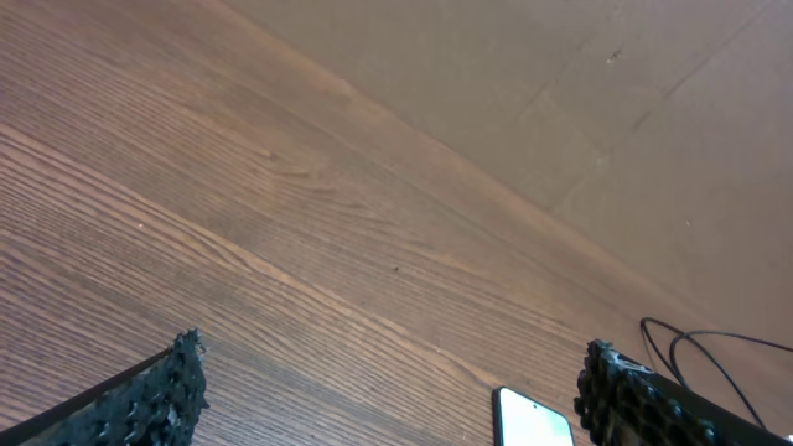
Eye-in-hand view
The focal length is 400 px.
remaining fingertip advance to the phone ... 5.6 inches
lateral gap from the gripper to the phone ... 4.2 inches right
